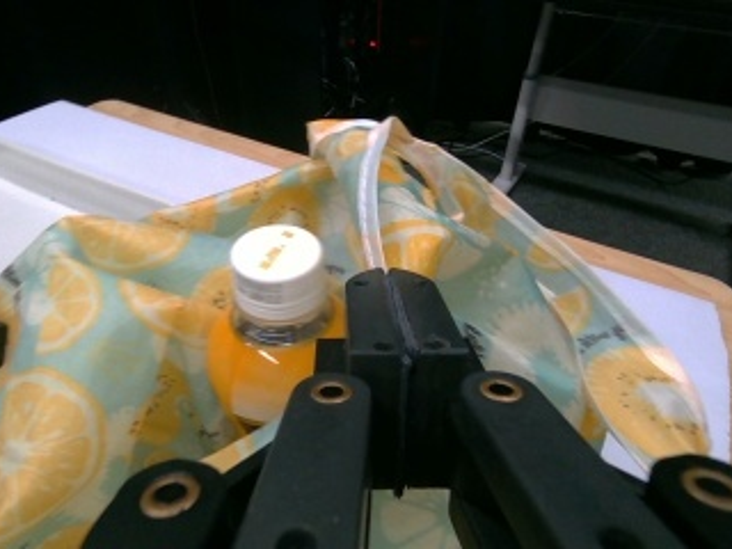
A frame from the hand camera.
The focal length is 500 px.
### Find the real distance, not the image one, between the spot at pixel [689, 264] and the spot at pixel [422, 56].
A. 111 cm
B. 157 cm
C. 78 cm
A

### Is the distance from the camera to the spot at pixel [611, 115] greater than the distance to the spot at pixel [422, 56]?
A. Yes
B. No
B

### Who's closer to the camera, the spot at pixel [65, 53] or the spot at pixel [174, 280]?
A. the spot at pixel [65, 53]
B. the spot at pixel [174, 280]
B

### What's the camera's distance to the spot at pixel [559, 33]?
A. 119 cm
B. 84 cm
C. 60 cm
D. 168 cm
D

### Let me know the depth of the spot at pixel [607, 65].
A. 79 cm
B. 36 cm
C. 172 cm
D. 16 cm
C

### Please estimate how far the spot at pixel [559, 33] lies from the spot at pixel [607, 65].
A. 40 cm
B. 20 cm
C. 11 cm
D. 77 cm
B

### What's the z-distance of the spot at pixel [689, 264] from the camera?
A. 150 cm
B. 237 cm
A

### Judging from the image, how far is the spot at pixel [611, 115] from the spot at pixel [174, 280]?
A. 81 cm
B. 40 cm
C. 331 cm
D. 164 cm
D

